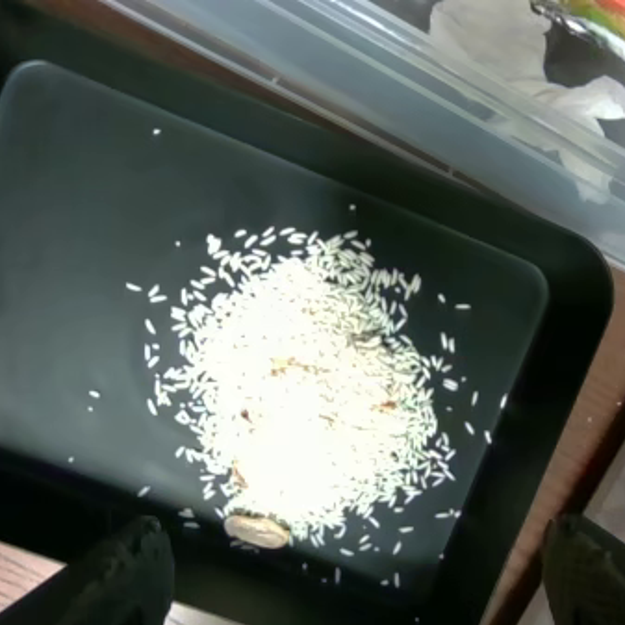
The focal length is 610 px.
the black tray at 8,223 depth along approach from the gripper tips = 17.4 cm
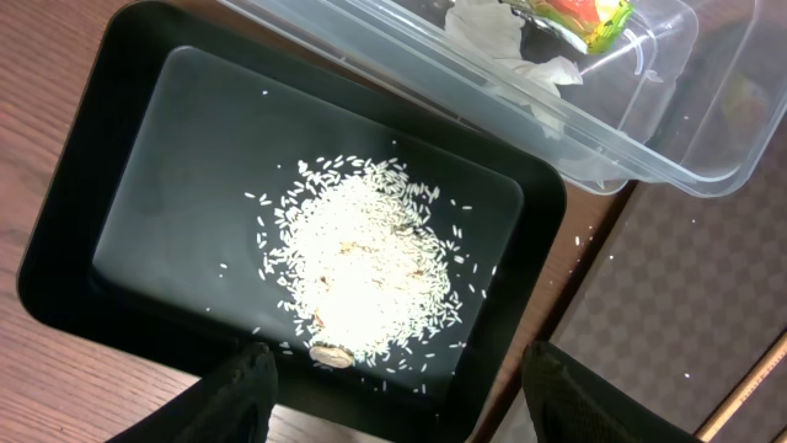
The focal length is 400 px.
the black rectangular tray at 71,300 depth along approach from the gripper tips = 12.0 cm
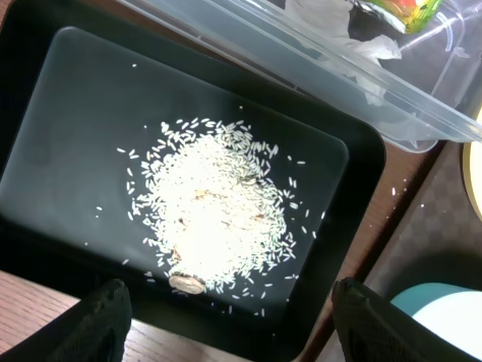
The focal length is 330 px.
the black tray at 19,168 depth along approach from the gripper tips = 16.1 cm
